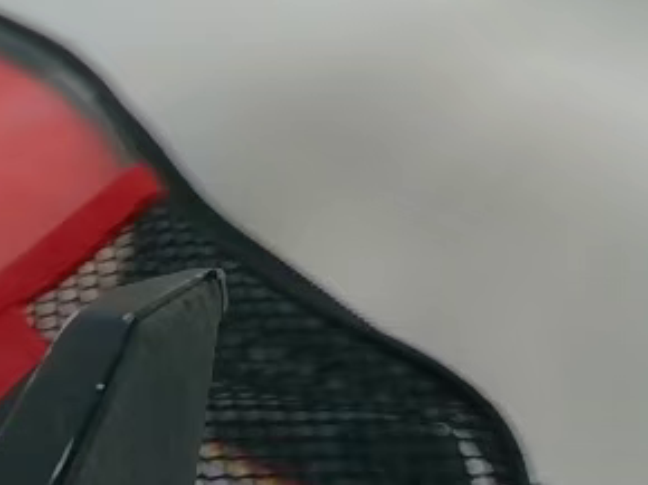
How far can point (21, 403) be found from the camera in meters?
0.071

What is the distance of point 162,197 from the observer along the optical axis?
0.768 feet

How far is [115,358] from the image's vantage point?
7.5 cm

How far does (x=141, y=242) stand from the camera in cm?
22.3

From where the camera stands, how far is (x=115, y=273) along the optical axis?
0.215 meters

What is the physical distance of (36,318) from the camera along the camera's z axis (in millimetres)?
203

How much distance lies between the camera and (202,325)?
0.101 meters
